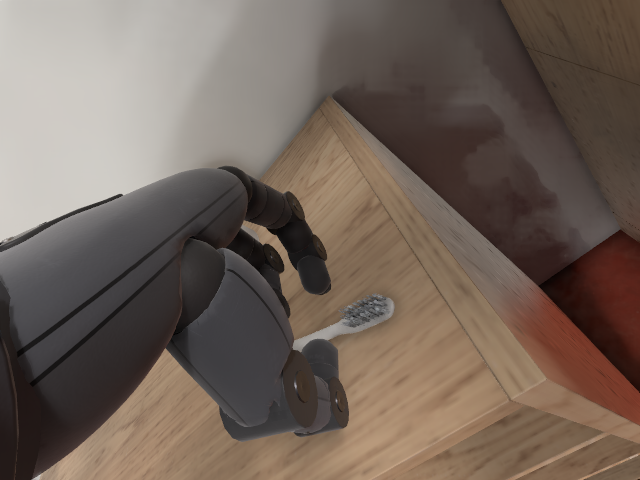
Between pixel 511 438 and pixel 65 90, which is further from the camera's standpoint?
pixel 65 90

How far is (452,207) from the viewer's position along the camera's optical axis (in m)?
0.513

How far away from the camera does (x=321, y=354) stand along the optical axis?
145mm

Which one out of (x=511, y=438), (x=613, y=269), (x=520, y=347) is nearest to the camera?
(x=520, y=347)

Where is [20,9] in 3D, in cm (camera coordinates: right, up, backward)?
(-23.2, 17.8, -26.7)

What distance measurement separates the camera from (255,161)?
39.3cm

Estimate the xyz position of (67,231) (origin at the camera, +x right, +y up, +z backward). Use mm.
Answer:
(-50, 2, -68)

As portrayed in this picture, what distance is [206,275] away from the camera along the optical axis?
83 millimetres

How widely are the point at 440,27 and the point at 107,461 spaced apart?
59.2 centimetres

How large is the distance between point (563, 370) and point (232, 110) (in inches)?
13.34

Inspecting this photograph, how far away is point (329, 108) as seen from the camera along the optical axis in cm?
34.8

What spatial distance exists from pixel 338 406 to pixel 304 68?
1.036 feet

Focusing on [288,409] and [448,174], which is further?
[448,174]

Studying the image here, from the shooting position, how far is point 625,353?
57.9cm

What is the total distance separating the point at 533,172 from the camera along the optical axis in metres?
0.506

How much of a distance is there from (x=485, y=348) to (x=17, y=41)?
398 mm

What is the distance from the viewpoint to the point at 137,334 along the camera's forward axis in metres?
0.063

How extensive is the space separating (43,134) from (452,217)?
0.411 metres

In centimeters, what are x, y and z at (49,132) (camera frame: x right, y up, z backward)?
(-25.5, 10.1, -32.6)

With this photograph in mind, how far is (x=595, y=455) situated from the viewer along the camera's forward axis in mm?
384

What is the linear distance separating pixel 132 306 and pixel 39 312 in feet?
0.045

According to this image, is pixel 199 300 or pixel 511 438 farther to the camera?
pixel 511 438

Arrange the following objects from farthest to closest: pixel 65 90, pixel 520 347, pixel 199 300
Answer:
1. pixel 65 90
2. pixel 520 347
3. pixel 199 300
